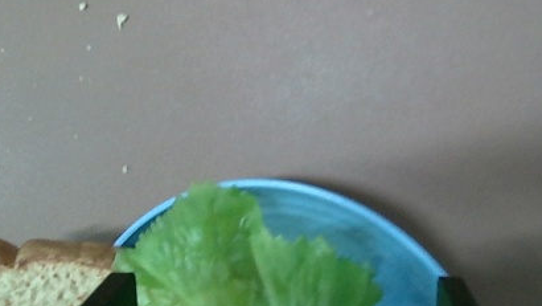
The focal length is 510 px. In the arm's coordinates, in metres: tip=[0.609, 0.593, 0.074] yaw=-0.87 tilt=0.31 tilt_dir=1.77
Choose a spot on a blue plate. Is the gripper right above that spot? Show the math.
Blue plate: pixel (298, 208)
Going straight down, the gripper lands at: (326, 253)
Offset right in the picture ~ -0.017 m
Offset up in the picture ~ 0.016 m
Picture right, in the arm's axes = (cos(yaw), sin(yaw)) = (cos(-0.87), sin(-0.87)) = (0.645, -0.764)
Picture up, in the arm's axes = (-sin(yaw), cos(yaw)) = (0.764, 0.645)
Move = offset right * picture right + offset up * picture up = -0.017 * (0.645, -0.764) + 0.016 * (0.764, 0.645) = (0.001, 0.023) m
Target = tip + move = (0.609, 0.593) + (0.001, 0.023) = (0.610, 0.616) m
Length of the move = sqrt(0.001**2 + 0.023**2) = 0.023 m
Lined up (within 0.02 m)? 0.023 >= 0.02, so no
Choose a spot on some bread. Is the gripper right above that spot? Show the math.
Bread: pixel (0, 292)
Going straight down, the gripper lands at: (326, 253)
Offset right in the picture ~ -0.135 m
Offset up in the picture ~ -0.018 m
Picture right, in the arm's axes = (cos(yaw), sin(yaw)) = (cos(-0.87), sin(-0.87)) = (0.645, -0.764)
Picture up, in the arm's axes = (-sin(yaw), cos(yaw)) = (0.764, 0.645)
Move = offset right * picture right + offset up * picture up = -0.135 * (0.645, -0.764) + (-0.018) * (0.764, 0.645) = (-0.101, 0.092) m
Target = tip + move = (0.609, 0.593) + (-0.101, 0.092) = (0.508, 0.685) m
Length of the move = sqrt((-0.101)**2 + 0.092**2) = 0.137 m
Lined up (within 0.02 m)? 0.137 >= 0.02, so no
